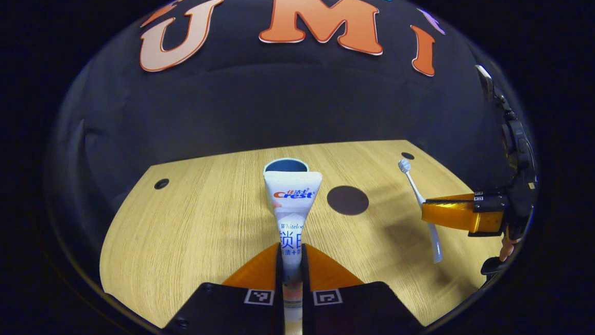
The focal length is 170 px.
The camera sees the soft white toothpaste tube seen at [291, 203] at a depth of 13 cm.
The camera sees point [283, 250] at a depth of 11 cm.
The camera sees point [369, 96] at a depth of 45 cm.
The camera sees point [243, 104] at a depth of 40 cm.
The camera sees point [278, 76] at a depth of 37 cm.
